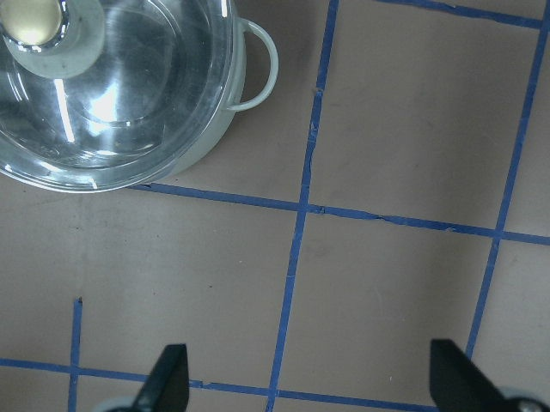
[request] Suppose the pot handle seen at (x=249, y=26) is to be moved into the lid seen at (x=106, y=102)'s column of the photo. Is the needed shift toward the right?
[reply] no
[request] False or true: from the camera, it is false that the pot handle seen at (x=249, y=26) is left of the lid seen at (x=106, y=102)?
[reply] true
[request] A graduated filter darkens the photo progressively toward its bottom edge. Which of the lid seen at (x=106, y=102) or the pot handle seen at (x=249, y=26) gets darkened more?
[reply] the lid
